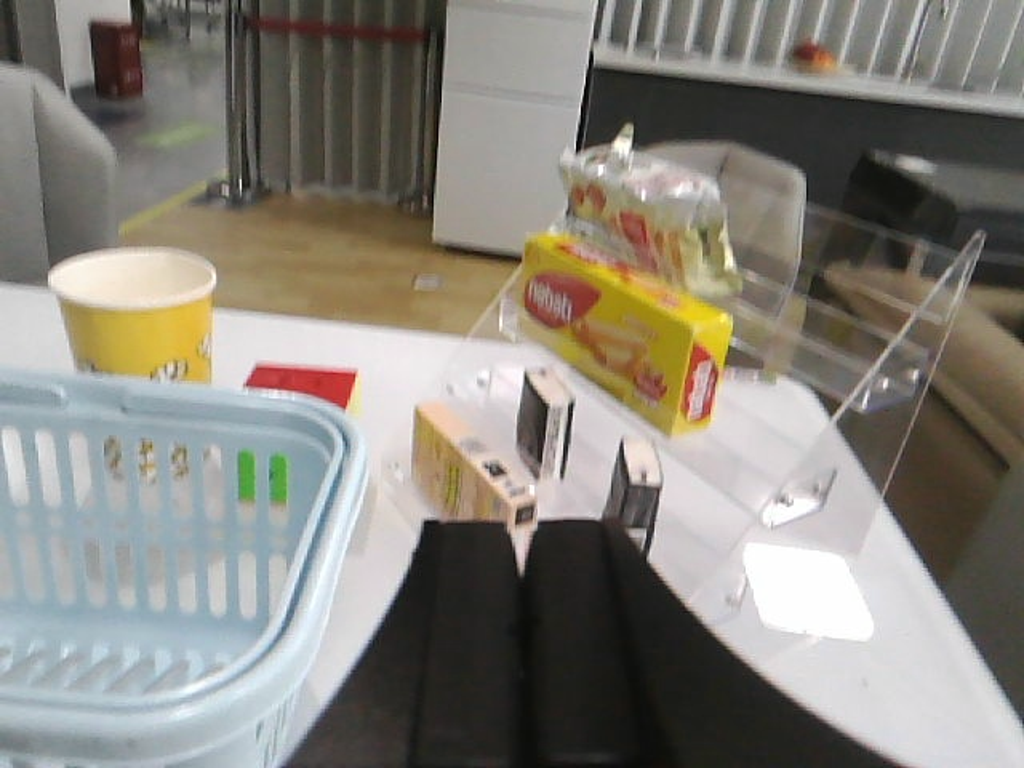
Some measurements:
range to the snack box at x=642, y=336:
53.5 cm.
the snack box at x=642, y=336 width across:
8.8 cm.
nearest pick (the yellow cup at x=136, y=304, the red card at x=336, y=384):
The yellow cup.
